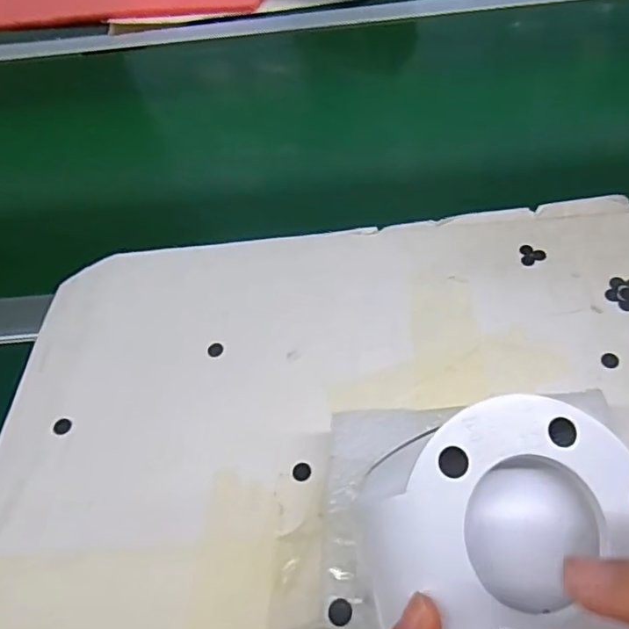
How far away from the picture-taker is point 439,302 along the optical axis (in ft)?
1.259

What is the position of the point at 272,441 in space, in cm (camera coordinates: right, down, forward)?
(-2.3, 7.5, 34.4)

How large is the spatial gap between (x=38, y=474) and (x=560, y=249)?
1.213 feet

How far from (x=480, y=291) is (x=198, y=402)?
0.203 meters

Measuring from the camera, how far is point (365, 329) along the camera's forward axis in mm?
383

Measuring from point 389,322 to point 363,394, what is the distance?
0.192 ft

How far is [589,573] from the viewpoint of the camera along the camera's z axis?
13.5 cm

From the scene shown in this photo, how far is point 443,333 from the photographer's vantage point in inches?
14.40

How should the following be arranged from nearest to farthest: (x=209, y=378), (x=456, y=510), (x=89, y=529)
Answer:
(x=456, y=510)
(x=89, y=529)
(x=209, y=378)

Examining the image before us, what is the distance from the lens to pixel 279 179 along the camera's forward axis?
55.71 inches

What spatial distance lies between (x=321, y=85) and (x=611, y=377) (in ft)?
3.731

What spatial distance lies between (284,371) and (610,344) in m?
0.211

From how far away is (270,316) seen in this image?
0.404m

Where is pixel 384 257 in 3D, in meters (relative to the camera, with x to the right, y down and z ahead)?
(0.053, -0.043, 0.414)

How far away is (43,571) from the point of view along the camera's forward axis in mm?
324

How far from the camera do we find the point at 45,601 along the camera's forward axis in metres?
0.315

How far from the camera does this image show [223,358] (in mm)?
388

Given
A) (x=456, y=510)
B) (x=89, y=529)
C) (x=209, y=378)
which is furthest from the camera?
(x=209, y=378)

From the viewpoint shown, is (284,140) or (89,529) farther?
(284,140)

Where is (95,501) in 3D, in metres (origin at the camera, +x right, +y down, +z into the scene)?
(-0.122, 0.104, 0.342)

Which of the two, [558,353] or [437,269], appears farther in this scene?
[437,269]

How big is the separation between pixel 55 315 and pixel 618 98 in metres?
1.351

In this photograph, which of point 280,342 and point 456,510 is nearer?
point 456,510
